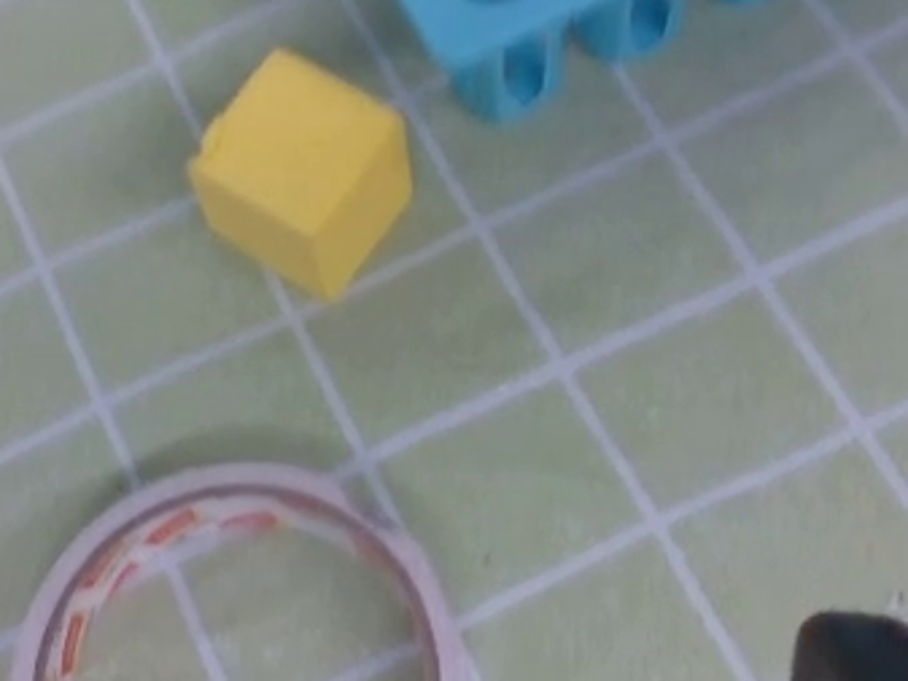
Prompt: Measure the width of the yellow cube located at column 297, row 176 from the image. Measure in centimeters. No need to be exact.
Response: Approximately 5 centimeters

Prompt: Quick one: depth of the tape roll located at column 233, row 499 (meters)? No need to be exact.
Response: Approximately 0.35 meters

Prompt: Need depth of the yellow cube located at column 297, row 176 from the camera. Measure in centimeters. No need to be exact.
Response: Approximately 36 centimeters

